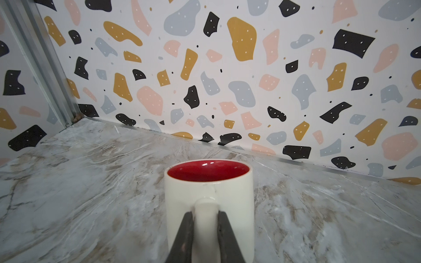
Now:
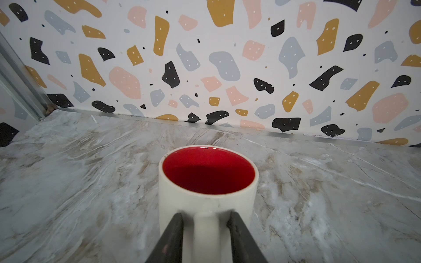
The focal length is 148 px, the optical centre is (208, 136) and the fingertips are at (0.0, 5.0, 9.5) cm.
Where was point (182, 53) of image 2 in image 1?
[206, 79]
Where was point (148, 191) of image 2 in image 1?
[163, 202]
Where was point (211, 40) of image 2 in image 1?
[232, 71]
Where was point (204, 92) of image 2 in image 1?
[220, 114]
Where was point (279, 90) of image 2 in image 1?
[290, 119]
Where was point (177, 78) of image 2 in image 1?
[198, 100]
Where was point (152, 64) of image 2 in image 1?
[177, 86]
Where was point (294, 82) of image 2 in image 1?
[305, 113]
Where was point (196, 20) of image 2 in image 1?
[221, 54]
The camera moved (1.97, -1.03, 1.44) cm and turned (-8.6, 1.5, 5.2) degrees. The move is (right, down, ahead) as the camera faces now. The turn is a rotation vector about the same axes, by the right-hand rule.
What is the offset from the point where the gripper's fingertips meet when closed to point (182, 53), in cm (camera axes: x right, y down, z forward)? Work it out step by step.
In image 1: (206, 79)
Lens distortion: small
With the camera's turn undone = (206, 79) rotated by (8.6, -1.5, -5.2) degrees = (195, 52)
Disparity in x = 195 - 182 = 13 px
Pixels from centre = 195 - 208 = -13 px
Depth = (focal length × move right - pixels from centre × move ahead) / disparity = (148 × 1.97 - (-13) × 1.44) / 13 = (291.56 - (-18.72)) / 13 = 310.28 / 13 = 23.9 cm
Right of the camera ≈ -4.1 cm
Down from the camera ≈ -12.7 cm
Offset = (right, down, depth) - fingertips = (-4.1, -12.7, 23.9) - (0.0, 5.0, 9.5) = (-4.1, -17.7, 14.4) cm
Between the fingers? no
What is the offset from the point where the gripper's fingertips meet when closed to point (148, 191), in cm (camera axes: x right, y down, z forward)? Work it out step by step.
In image 1: (163, 202)
Lens distortion: small
With the camera's turn undone = (163, 202) rotated by (8.6, -1.5, -5.2) degrees = (166, 181)
Disparity in x = 166 - 148 = 18 px
Pixels from centre = 166 - 208 = -42 px
Depth = (focal length × move right - pixels from centre × move ahead) / disparity = (148 × 1.97 - (-42) × 1.44) / 18 = (291.56 - (-60.48)) / 18 = 352.04 / 18 = 19.6 cm
Right of the camera ≈ -7.9 cm
Down from the camera ≈ 6.8 cm
Offset = (right, down, depth) - fingertips = (-7.9, 6.8, 19.6) - (0.0, 5.0, 9.5) = (-7.9, 1.8, 10.1) cm
Between the fingers? no
